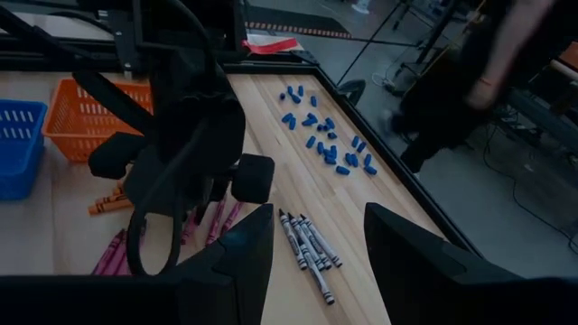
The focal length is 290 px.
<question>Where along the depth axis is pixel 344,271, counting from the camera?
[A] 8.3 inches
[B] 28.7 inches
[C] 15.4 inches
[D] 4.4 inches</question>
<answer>[C] 15.4 inches</answer>
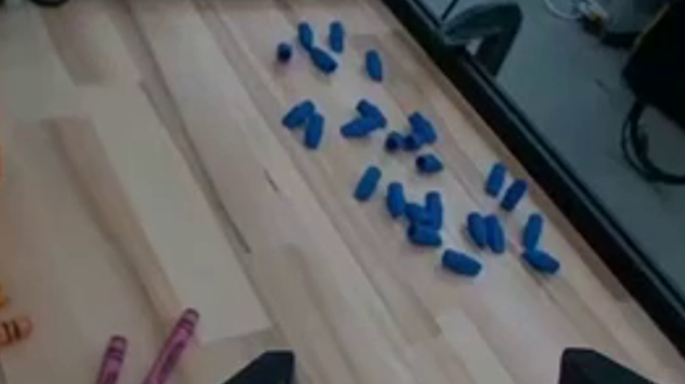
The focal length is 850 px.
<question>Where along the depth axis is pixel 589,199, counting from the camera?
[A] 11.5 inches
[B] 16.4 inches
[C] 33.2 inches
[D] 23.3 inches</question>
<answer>[D] 23.3 inches</answer>
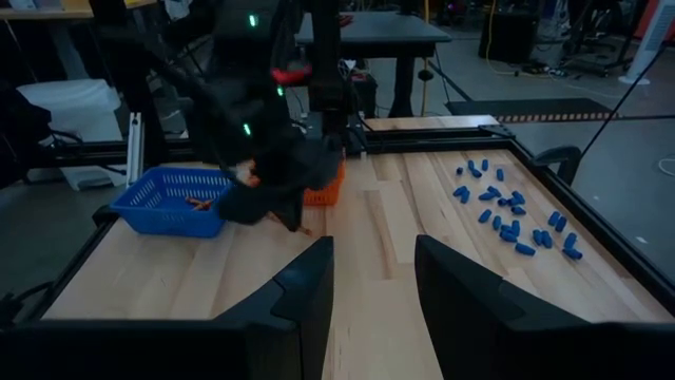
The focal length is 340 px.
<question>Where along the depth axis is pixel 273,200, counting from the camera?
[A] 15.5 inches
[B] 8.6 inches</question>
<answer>[A] 15.5 inches</answer>
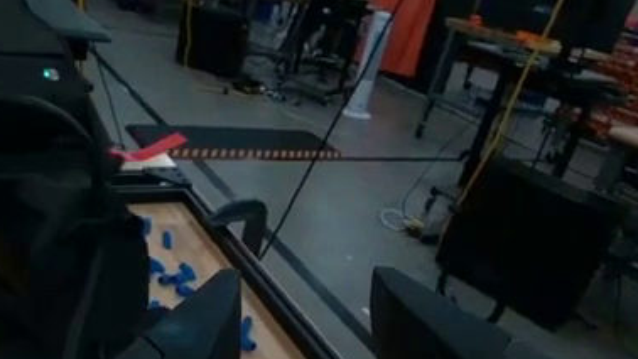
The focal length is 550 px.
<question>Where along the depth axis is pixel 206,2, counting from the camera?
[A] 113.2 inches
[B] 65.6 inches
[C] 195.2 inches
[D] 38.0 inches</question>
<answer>[C] 195.2 inches</answer>
